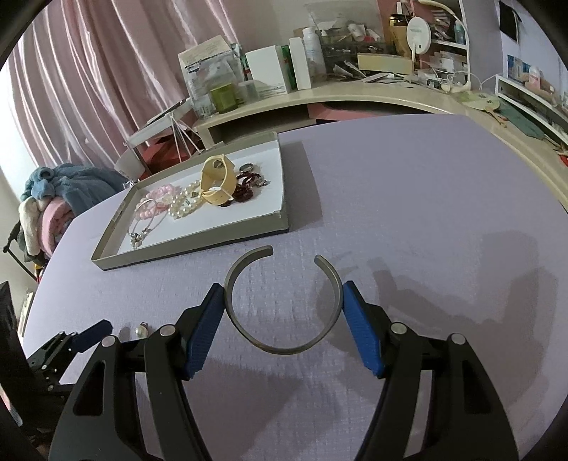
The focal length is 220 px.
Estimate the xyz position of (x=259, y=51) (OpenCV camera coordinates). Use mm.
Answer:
(-78, -584, 534)

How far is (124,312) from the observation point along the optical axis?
0.188 meters

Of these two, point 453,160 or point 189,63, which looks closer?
point 453,160

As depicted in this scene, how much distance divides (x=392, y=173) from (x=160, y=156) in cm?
78.1

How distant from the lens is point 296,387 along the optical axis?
11.5cm

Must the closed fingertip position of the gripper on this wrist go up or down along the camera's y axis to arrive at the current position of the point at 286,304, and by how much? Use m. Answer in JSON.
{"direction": "down", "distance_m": 0.019}

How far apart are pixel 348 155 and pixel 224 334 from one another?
0.253 meters

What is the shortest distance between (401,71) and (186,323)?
949mm

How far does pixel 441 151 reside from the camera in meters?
0.236

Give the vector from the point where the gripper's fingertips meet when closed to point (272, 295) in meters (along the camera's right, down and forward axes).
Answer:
(-0.010, 0.014, 0.038)

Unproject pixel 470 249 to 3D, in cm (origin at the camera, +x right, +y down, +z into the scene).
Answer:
(16.4, 1.7, 14.0)

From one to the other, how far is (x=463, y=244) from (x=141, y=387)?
12.41 inches

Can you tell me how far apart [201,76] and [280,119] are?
32.3cm

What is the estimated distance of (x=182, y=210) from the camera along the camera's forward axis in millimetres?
272

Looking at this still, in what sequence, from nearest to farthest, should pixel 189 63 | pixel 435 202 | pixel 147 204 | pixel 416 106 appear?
pixel 435 202
pixel 147 204
pixel 416 106
pixel 189 63

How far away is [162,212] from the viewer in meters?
0.295

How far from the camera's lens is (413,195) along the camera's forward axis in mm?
196

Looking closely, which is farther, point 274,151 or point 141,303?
point 274,151

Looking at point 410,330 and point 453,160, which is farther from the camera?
point 453,160

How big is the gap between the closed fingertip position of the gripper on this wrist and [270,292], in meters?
0.044

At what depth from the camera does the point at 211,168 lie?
0.287 metres

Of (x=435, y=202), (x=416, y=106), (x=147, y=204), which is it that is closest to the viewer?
(x=435, y=202)

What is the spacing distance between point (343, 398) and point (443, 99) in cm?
70.8

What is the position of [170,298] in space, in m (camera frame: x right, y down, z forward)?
(-0.111, 0.067, 0.188)

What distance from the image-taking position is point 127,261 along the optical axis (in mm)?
228

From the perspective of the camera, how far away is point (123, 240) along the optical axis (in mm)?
281

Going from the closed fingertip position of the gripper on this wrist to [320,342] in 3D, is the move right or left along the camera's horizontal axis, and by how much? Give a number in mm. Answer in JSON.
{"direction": "right", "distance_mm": 24}
